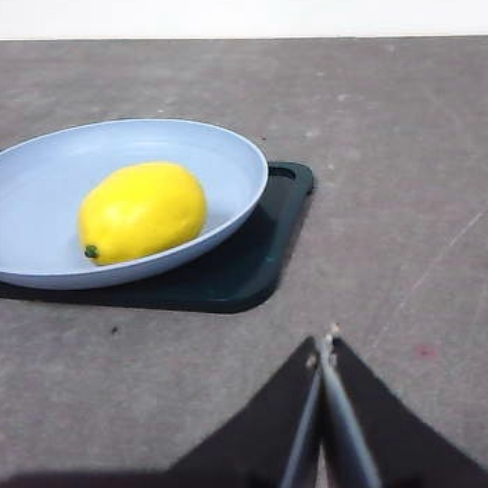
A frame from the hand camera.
**If the lemon were slid straight up to the top edge of the photo, would it still be in the left half?
a) no
b) yes**
b

**Suppose a robot must pull the lemon, not push it, so it ends up further off-centre in the image. Which side of the lemon should the gripper hold, right or left?
a) right
b) left**
b

